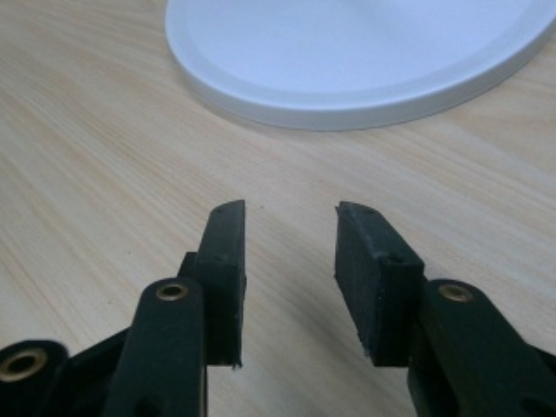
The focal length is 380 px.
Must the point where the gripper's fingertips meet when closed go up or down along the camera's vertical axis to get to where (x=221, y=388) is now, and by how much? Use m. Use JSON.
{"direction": "down", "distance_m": 0.051}

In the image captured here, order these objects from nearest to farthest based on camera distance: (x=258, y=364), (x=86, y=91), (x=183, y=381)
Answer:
(x=183, y=381) → (x=258, y=364) → (x=86, y=91)

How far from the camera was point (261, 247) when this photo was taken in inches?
5.75

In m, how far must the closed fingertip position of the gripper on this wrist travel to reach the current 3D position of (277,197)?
0.046

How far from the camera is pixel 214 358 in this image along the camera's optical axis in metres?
0.074

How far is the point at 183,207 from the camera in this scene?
162 mm

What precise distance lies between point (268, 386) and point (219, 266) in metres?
0.069

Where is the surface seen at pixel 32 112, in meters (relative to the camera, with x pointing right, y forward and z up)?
(-0.145, 0.213, 0.057)

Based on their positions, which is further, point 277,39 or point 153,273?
point 277,39

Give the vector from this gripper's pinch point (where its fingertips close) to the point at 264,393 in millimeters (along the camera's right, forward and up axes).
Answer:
(-7, 8, -51)

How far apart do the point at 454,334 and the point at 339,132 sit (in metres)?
0.119

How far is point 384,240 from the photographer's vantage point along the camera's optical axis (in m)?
0.078

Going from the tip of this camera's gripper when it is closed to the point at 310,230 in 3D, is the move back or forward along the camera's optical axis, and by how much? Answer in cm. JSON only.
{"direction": "forward", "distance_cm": 3.4}

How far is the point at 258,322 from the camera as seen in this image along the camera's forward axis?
13.2cm

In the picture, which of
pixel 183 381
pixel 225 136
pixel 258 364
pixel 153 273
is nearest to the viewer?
pixel 183 381

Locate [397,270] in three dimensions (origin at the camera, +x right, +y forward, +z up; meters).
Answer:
(0.022, 0.071, -0.011)

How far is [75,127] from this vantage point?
199 mm

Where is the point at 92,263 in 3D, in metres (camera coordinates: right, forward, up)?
(-0.079, 0.156, -0.023)

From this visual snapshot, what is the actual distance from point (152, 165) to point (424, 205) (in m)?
0.121

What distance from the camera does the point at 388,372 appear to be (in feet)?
0.387

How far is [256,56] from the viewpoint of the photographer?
184 millimetres

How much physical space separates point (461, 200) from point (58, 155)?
0.191 m

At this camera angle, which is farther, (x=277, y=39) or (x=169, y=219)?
(x=277, y=39)

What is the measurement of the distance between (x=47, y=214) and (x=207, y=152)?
8.2 centimetres

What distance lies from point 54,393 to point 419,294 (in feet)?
0.207

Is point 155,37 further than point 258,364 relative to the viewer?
Yes

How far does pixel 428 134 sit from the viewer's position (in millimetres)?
157
